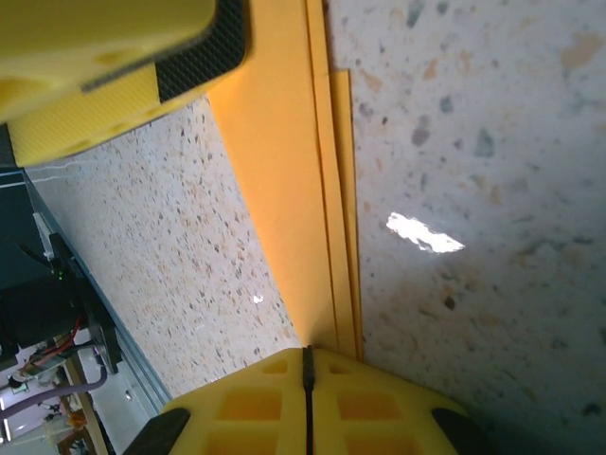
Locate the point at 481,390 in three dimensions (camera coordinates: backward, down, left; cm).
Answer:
(-6.1, 2.6, -2.9)

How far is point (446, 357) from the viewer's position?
6.4 cm

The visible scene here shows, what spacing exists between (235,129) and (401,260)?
5.1 cm

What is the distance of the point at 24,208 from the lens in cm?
60.2

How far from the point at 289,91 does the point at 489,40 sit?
3.7 cm

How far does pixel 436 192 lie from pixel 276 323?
0.214 ft

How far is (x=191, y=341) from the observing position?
0.555 feet

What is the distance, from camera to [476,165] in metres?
0.051

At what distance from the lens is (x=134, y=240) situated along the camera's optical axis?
0.195 meters

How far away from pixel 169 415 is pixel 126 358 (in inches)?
12.22

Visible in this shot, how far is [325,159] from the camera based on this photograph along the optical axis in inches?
2.75

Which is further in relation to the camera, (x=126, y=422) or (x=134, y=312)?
(x=126, y=422)

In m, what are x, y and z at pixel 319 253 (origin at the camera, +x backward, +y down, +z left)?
(-0.079, 0.005, -0.003)

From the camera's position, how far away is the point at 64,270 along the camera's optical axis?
0.386 metres

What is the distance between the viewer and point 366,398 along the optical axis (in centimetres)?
7.0

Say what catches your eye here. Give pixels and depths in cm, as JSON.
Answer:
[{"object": "orange paper", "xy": [284, 190], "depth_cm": 8.2}, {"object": "speckled table", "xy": [473, 142], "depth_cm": 5.1}]

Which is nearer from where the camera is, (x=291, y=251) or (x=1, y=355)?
(x=291, y=251)
